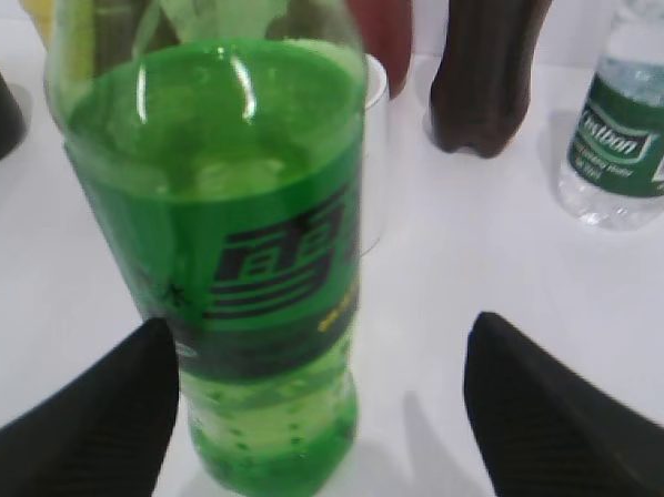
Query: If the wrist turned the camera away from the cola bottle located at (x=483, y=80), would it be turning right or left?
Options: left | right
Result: left
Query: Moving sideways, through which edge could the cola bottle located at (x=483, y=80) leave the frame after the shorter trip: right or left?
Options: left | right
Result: right
